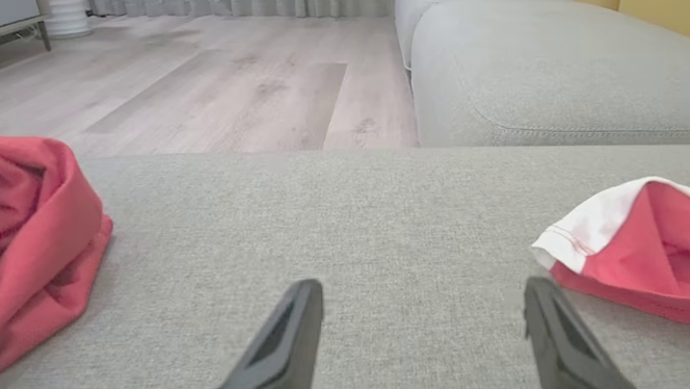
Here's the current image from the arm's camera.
The distance between the camera and the spot at (218, 262) comes out to 0.3 metres.
Straight-line distance, the spot at (15, 100) to the spot at (89, 128): 0.5 metres.
The distance from the camera to the spot at (89, 128) is 1.7 metres.
From where the picture was taken, the spot at (390, 60) is about 2.4 metres away.
Of the spot at (353, 340) and the spot at (15, 100), the more distant from the viewpoint is the spot at (15, 100).
